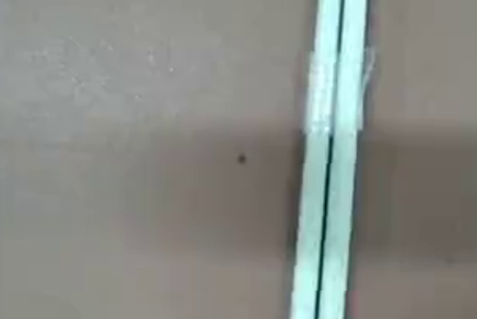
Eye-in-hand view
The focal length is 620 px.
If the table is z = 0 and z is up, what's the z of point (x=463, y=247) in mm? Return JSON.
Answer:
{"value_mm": 0}
